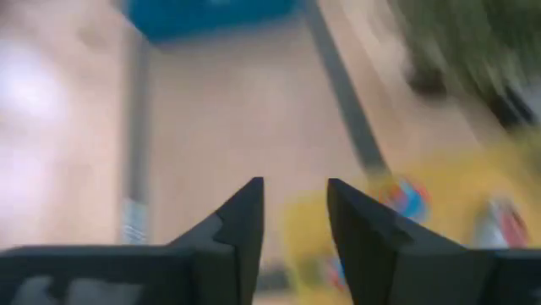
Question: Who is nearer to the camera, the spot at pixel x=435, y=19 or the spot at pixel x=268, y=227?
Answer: the spot at pixel x=435, y=19

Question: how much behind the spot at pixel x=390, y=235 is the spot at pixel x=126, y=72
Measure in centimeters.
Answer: ~30.4 cm

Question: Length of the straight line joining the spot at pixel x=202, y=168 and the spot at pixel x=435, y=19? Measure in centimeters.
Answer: ~24.9 cm

